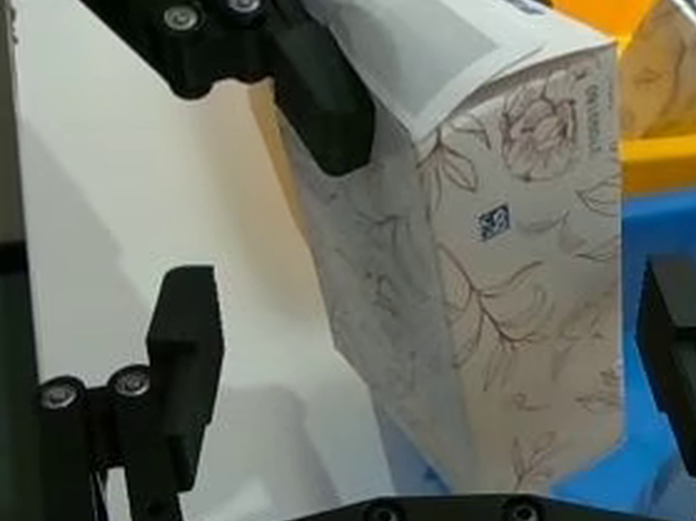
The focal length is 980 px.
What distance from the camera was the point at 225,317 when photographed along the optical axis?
389 mm

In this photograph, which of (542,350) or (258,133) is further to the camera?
(258,133)

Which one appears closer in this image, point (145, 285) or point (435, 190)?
point (435, 190)

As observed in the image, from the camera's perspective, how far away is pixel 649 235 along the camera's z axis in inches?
13.74

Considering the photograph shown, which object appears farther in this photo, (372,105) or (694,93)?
(694,93)

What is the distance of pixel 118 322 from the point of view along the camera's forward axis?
383 millimetres

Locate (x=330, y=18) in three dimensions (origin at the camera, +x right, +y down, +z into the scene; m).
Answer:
(-0.003, -0.041, 0.162)

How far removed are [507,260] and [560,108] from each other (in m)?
0.03

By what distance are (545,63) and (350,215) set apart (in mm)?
55

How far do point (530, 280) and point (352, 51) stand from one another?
0.165 feet

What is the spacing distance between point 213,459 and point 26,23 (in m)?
0.28

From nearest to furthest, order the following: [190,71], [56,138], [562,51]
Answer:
[562,51], [190,71], [56,138]

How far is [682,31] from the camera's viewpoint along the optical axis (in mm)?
394

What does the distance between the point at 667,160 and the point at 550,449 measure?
201 millimetres

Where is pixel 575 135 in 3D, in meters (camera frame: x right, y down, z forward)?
(0.037, -0.020, 0.157)

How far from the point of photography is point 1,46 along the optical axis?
108.9 centimetres

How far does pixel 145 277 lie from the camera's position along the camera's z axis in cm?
39.9

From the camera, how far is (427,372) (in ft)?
0.61

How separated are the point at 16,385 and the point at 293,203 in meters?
0.90

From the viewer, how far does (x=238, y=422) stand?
0.36 m

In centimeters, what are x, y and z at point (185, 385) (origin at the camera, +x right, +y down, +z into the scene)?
(-2.6, 2.0, 15.9)

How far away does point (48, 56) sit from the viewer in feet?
1.61

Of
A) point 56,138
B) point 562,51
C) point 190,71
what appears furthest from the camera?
point 56,138
